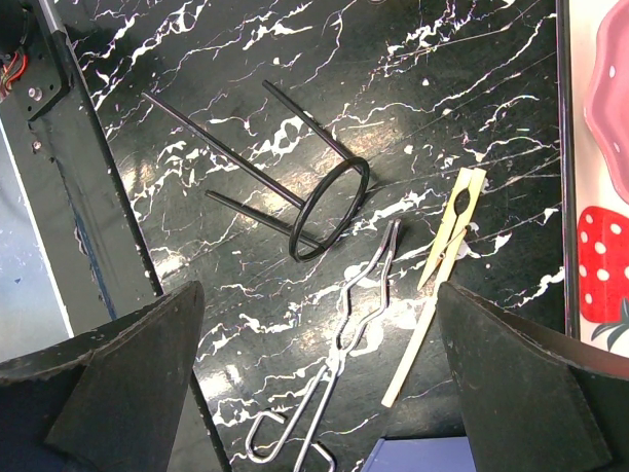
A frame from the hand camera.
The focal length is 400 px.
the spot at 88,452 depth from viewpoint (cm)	7.7
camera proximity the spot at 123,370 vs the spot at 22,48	spot at 123,370
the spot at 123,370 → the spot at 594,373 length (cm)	9.2
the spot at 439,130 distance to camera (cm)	28.4
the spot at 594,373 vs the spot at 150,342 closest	spot at 594,373
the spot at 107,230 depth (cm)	40.8
